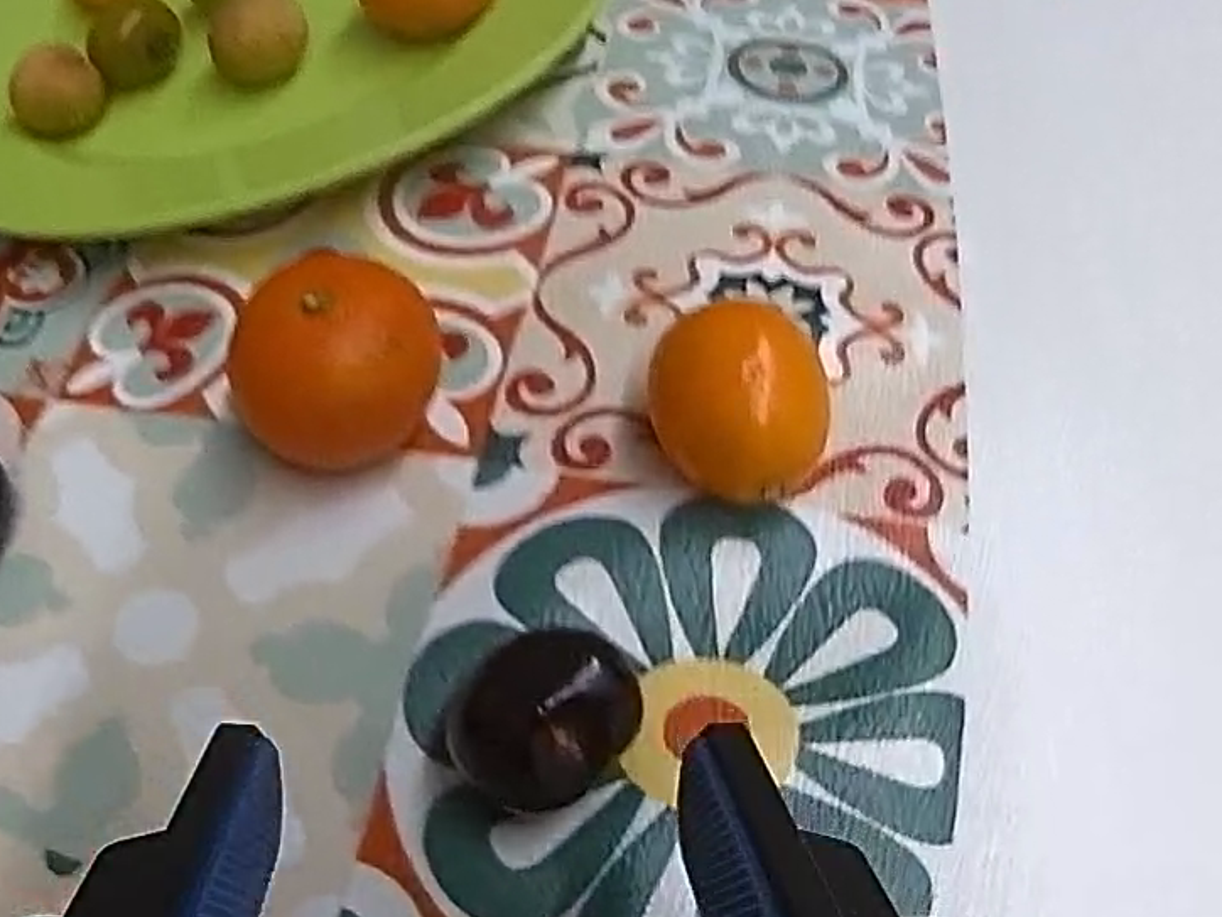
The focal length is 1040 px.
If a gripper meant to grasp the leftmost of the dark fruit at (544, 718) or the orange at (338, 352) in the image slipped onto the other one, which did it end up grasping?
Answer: The dark fruit.
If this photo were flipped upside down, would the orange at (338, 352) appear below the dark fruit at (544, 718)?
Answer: Yes.
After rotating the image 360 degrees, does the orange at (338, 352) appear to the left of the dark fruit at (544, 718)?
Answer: Yes.
